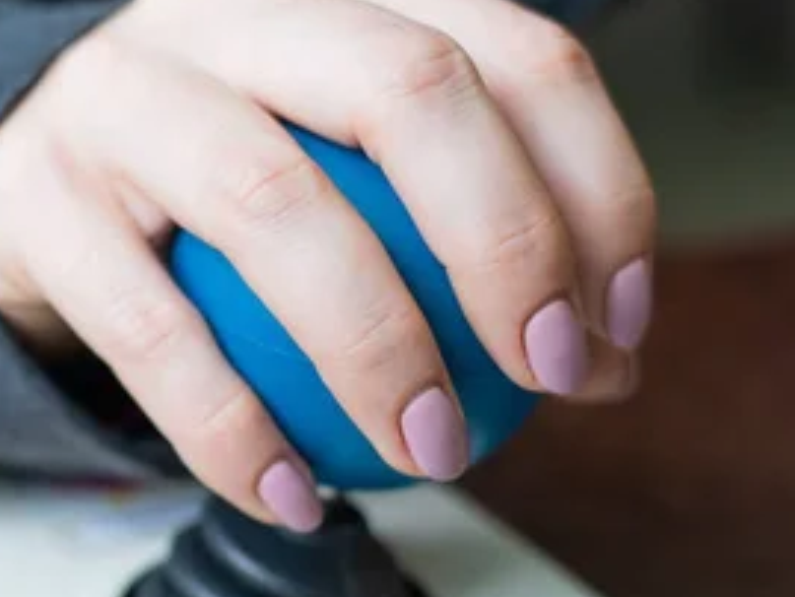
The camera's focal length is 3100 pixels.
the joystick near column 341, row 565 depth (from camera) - 56 centimetres
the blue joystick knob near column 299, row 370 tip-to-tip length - 7 centimetres
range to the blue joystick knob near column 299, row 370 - 52 centimetres
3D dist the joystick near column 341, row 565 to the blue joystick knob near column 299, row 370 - 5 centimetres
